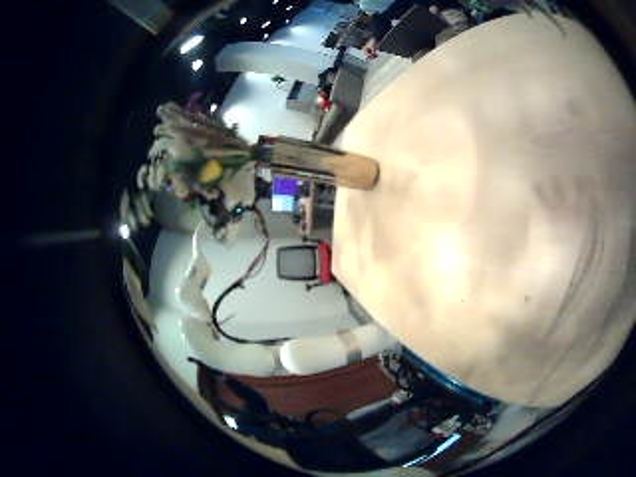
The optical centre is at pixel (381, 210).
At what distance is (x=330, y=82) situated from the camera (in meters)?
2.258

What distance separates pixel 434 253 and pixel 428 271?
0.037m

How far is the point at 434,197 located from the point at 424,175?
52 millimetres

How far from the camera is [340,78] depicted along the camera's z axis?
6.839 ft

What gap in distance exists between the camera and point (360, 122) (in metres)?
0.576

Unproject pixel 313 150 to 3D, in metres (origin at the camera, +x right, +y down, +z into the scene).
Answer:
(-0.164, -0.142, 0.319)

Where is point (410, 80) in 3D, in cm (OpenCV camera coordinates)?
(8.1, -37.1, 33.7)

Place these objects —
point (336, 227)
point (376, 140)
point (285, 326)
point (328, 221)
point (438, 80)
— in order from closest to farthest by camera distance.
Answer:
point (438, 80) < point (376, 140) < point (336, 227) < point (285, 326) < point (328, 221)

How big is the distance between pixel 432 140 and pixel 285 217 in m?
2.707

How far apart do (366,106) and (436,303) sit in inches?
27.55

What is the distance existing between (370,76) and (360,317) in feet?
12.985

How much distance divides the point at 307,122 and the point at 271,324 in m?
4.368

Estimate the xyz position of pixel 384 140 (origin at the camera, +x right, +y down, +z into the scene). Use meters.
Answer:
(0.007, -0.205, 0.413)

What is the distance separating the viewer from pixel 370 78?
219.4 cm

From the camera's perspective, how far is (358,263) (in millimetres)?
475

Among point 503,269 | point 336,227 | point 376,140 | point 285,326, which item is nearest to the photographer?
point 503,269

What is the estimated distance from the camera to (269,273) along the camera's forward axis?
5.635ft

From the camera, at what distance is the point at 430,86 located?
0.279 m

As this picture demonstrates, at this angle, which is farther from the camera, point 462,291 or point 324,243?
point 324,243

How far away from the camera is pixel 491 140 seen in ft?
0.589

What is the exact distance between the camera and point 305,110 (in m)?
3.239

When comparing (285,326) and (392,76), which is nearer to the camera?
(285,326)

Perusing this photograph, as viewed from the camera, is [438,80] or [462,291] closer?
[462,291]
